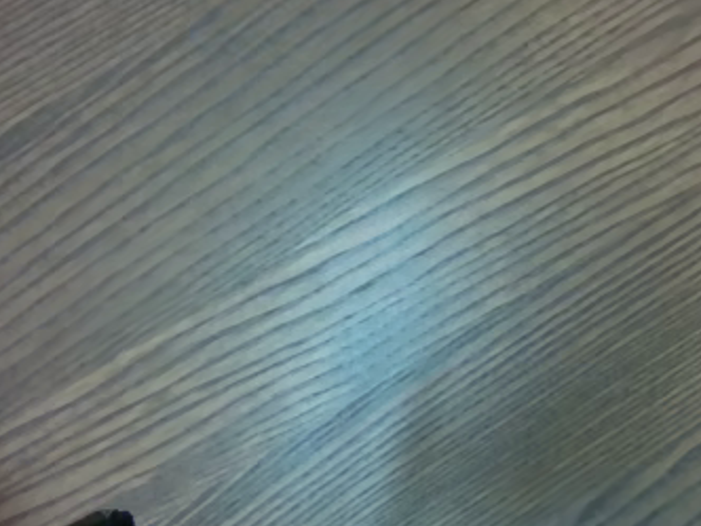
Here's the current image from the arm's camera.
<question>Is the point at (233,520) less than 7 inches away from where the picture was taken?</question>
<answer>nope</answer>
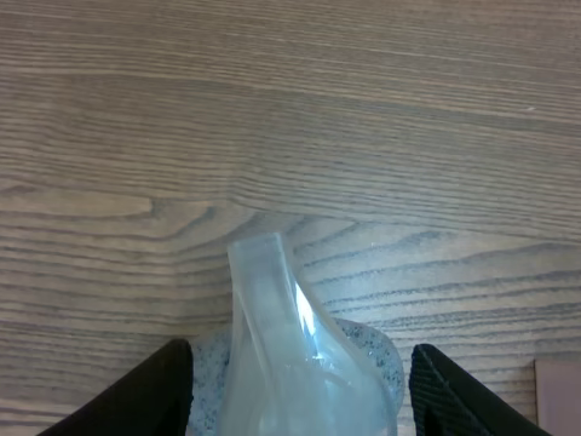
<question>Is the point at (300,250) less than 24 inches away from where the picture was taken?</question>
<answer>yep</answer>
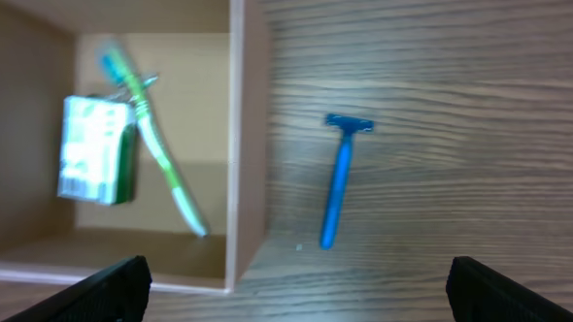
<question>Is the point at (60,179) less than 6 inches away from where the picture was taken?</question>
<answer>nope</answer>
